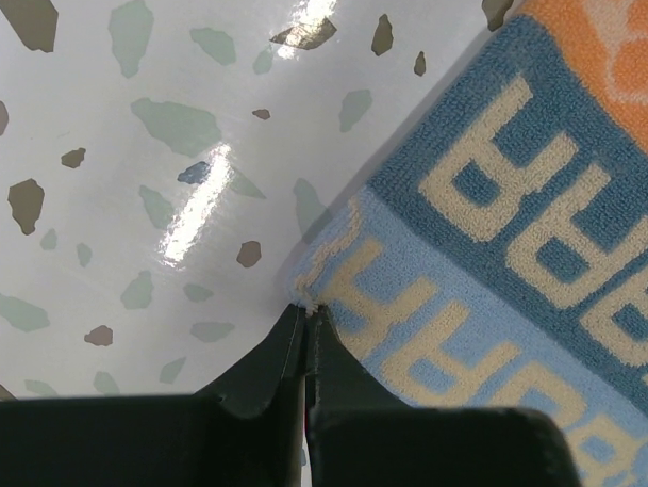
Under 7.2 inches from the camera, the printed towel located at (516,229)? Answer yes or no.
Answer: yes
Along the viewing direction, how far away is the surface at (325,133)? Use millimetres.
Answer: 129
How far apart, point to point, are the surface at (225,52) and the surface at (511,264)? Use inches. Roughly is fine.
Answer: 4
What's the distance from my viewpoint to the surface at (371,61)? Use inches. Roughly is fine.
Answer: 5
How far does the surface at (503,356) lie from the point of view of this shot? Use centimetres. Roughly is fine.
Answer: 15
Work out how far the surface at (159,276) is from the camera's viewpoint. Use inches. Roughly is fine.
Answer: 6
